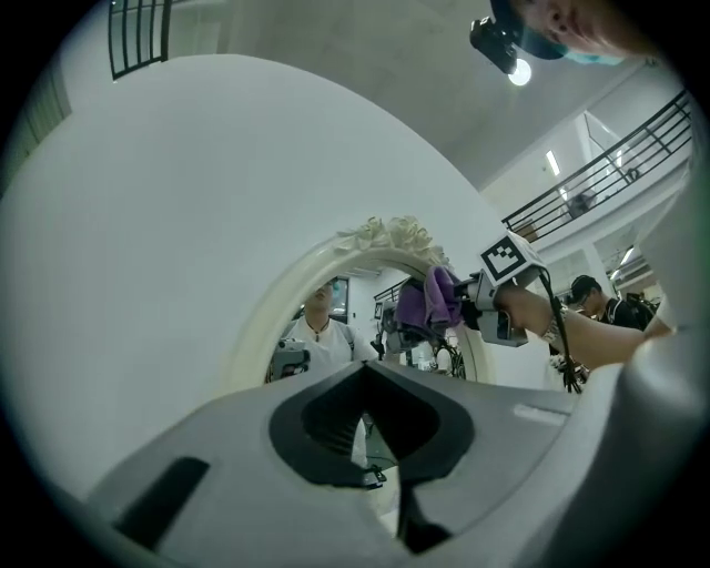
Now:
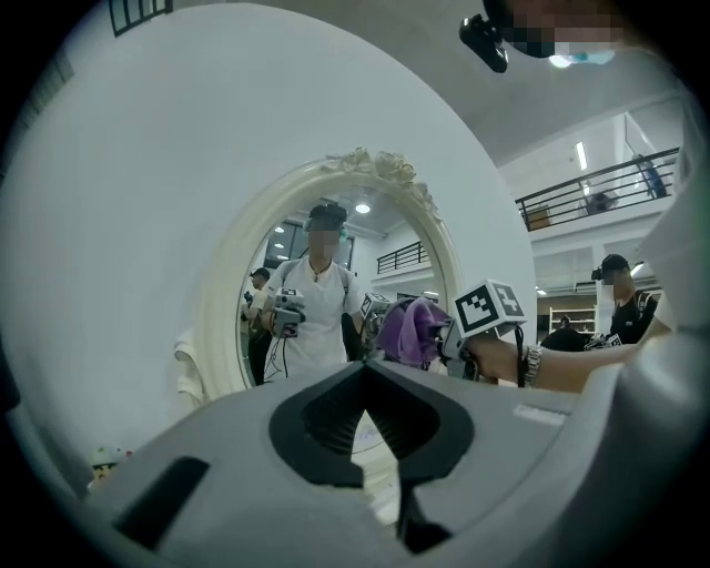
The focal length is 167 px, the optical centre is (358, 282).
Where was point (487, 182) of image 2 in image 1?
[482, 218]
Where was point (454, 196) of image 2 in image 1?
[462, 247]
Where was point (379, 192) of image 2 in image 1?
[396, 262]
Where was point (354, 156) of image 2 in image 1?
[369, 231]
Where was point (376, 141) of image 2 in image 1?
[385, 206]
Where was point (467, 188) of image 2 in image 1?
[470, 232]
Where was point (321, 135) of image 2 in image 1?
[327, 205]
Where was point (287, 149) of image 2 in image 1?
[292, 226]
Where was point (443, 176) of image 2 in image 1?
[449, 228]
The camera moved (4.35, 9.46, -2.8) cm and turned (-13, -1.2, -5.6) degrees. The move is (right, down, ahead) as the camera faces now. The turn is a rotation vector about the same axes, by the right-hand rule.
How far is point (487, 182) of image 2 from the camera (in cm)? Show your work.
In image 1: (482, 218)
Lens distortion: too large to triangulate
Estimated depth ~ 69.5 cm
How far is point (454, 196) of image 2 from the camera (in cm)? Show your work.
In image 1: (462, 247)
Lens distortion: too large to triangulate
Estimated depth ~ 45.5 cm
